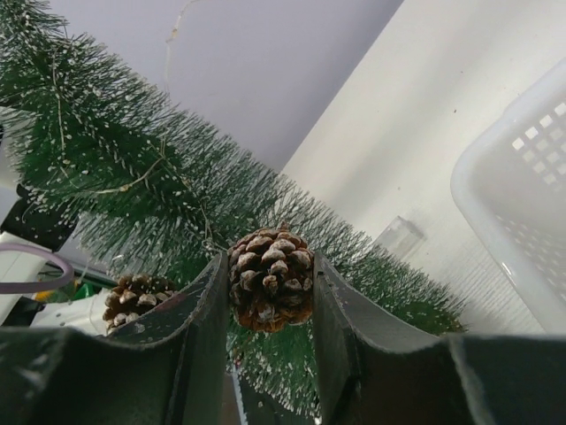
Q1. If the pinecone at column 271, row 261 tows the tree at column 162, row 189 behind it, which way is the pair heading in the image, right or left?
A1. right

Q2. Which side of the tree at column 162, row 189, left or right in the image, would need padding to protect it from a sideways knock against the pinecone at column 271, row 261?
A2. right

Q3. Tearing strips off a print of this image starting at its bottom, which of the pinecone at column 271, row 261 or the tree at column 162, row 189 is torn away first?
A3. the pinecone

